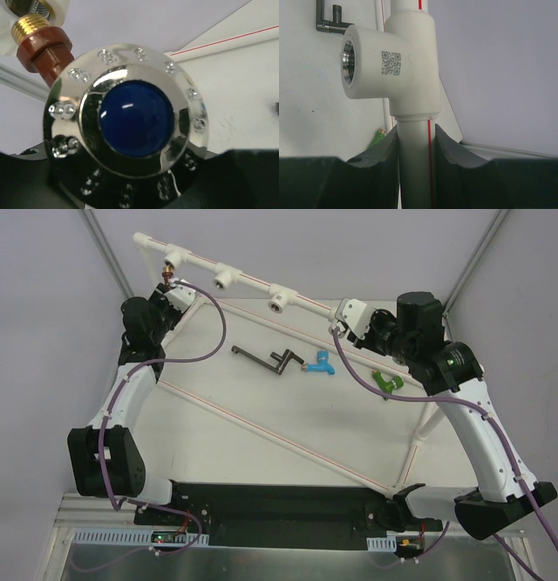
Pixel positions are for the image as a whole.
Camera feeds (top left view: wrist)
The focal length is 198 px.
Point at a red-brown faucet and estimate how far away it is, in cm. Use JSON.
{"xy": [40, 51], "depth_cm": 9.8}
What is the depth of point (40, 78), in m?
0.483
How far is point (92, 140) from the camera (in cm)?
6.4
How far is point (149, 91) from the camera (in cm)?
7.2
